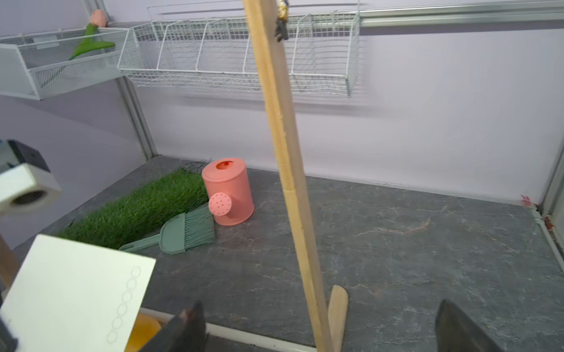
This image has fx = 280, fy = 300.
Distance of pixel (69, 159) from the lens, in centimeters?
83.3 cm

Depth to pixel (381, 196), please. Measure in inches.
27.0 in

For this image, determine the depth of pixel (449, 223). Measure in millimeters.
580 mm

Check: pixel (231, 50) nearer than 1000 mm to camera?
yes

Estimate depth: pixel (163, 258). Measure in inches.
24.3 in

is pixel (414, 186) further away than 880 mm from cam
no

